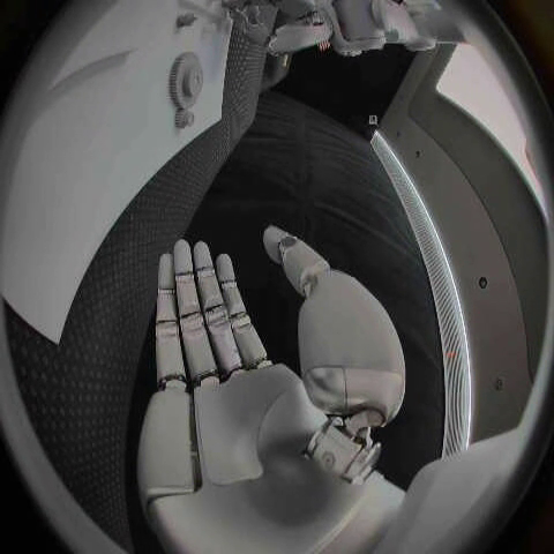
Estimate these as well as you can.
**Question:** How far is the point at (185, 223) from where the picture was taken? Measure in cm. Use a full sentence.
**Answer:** The point at (185, 223) sits 28 centimetres from the camera.

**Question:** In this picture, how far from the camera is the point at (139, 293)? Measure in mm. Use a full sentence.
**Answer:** The point at (139, 293) appears at a camera distance of 168 millimetres.

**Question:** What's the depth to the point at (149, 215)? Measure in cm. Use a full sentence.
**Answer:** From the lens, the point at (149, 215) is about 16 centimetres away.

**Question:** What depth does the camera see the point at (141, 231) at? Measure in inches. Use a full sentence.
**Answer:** From the lens, the point at (141, 231) is about 6 inches away.

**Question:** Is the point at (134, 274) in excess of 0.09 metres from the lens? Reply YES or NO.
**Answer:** YES.

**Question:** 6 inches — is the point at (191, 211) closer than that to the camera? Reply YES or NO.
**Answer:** NO.

